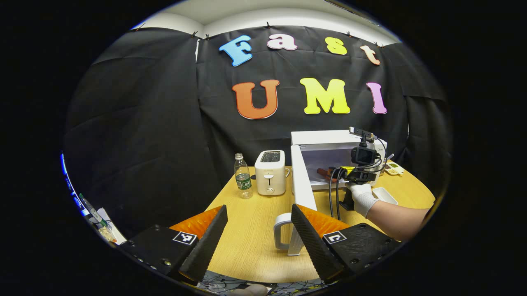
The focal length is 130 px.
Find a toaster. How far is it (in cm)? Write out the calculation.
Position in the image: (270, 172)
Endpoints: (255, 174), (285, 172)
Size in the image = sqrt((285 - 255)**2 + (174 - 172)**2) = 30 px
Real size ~ 11.7 cm
Distance = focal length * real size / size in the image = 130 * 11.7 / 30 = 50.7 cm
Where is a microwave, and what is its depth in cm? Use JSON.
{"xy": [325, 142], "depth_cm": 43.6}
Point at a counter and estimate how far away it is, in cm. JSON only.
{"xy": [247, 238], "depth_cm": 31.3}
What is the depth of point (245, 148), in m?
0.87
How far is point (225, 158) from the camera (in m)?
0.91
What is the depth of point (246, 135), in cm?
84.6
